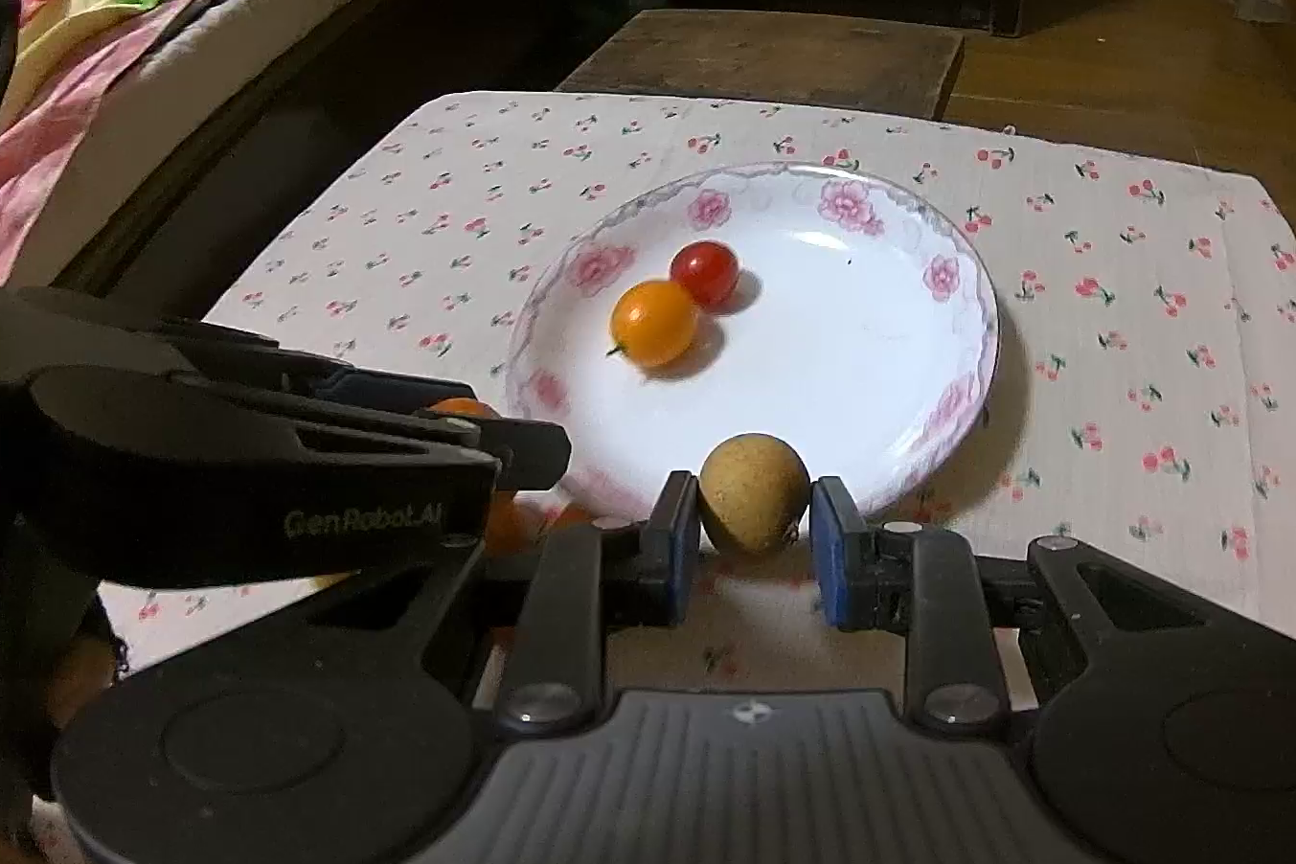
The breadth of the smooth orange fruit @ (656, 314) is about 3.3 cm.
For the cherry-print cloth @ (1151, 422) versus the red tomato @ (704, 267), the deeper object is the red tomato.
